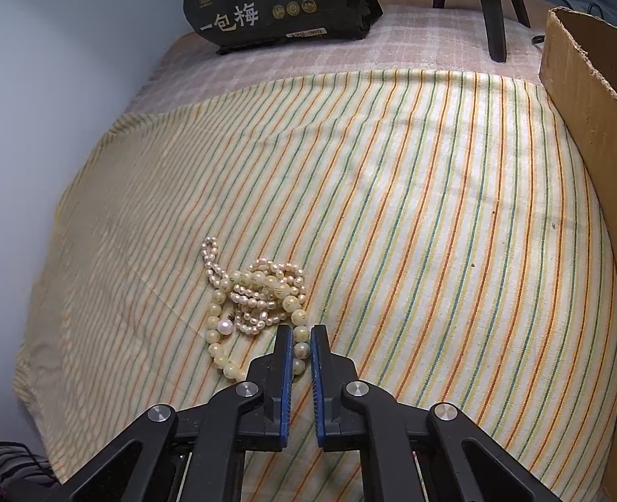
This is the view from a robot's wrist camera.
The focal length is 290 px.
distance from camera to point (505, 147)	122 millimeters
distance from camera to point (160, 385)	148 millimeters
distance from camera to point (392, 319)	115 millimeters
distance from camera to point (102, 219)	252 millimeters
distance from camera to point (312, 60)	219 millimeters
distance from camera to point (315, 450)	104 millimeters
